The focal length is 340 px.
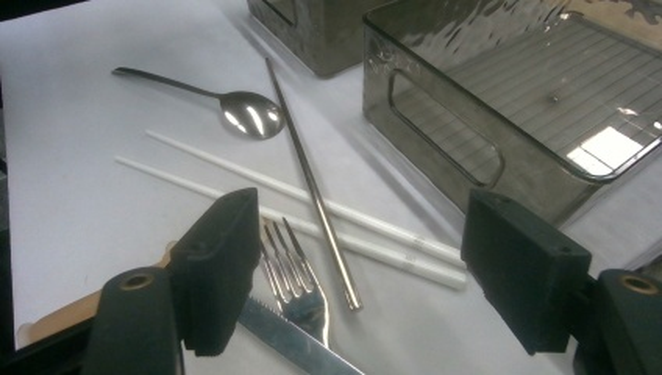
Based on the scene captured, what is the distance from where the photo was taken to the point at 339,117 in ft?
0.856

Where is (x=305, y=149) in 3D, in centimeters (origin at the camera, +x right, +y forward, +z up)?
(-1.8, 24.4, 2.8)

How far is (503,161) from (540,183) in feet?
0.060

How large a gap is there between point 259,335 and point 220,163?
124mm

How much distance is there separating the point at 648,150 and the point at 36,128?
387mm

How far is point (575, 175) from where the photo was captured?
0.429 feet

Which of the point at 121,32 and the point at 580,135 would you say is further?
the point at 121,32

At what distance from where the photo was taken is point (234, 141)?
0.824 feet

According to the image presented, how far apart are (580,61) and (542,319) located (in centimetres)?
30.3

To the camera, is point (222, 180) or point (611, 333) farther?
point (222, 180)

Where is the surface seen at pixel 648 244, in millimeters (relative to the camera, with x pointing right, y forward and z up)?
(179, 190, -32)

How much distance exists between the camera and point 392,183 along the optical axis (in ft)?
0.731

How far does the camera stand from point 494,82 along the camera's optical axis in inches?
10.78

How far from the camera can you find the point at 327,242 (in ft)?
0.649

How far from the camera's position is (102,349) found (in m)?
0.049

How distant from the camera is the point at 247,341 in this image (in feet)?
0.557

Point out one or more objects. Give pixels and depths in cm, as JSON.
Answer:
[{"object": "fork", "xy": [294, 282], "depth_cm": 18.6}, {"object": "knife blade", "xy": [294, 347], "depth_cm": 16.1}, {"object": "spoon", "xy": [242, 110], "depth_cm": 25.6}]

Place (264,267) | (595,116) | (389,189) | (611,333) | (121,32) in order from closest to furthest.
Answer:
(611,333), (264,267), (389,189), (595,116), (121,32)
